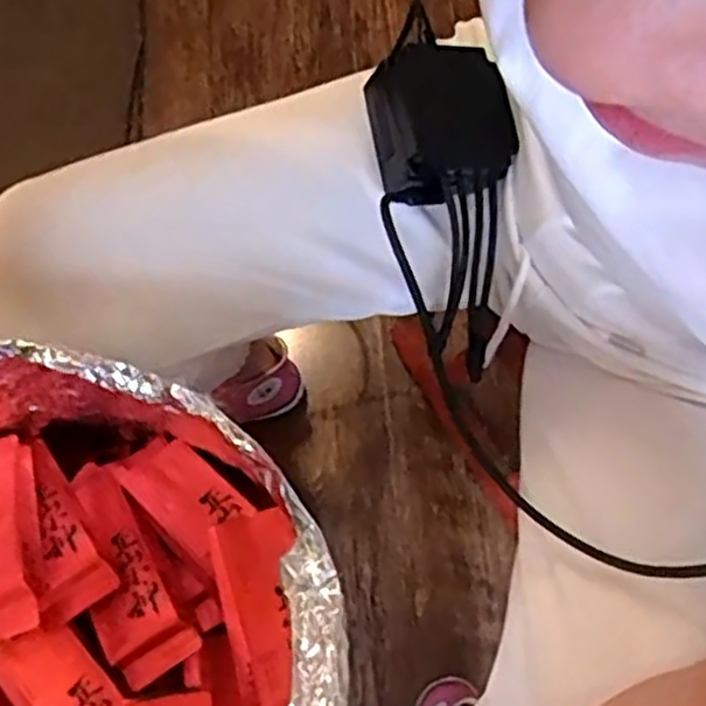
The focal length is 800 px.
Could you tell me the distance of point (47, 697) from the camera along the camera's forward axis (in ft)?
1.61

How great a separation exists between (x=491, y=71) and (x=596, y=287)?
0.15 metres

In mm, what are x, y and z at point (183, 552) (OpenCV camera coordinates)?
(-113, 133, 533)

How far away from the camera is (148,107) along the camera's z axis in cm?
103.6

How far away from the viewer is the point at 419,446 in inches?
34.49

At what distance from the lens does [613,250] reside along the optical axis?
0.45 m

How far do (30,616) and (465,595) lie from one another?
47.4 cm

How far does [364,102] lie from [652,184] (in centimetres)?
25.0

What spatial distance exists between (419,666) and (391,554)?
11.4 centimetres

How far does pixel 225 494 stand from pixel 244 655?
0.355 ft

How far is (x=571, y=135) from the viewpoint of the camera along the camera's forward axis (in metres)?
0.31

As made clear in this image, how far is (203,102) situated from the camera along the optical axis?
3.446 ft

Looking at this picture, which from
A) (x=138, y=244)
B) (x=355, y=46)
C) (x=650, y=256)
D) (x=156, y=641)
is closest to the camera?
(x=650, y=256)

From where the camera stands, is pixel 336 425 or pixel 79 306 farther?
pixel 336 425

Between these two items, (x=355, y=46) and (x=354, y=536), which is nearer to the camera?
(x=354, y=536)

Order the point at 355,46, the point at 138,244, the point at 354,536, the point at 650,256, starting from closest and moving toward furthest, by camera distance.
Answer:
the point at 650,256, the point at 138,244, the point at 354,536, the point at 355,46

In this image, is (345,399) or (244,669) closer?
(244,669)

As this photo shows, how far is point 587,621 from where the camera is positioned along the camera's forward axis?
0.41 meters

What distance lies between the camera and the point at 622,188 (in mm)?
310

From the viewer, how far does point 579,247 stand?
1.498ft

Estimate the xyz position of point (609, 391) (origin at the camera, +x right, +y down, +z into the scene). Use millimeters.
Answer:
(169, 25, 526)

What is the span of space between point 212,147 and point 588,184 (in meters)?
0.26

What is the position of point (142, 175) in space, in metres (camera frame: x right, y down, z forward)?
(-0.124, -0.105, 0.476)
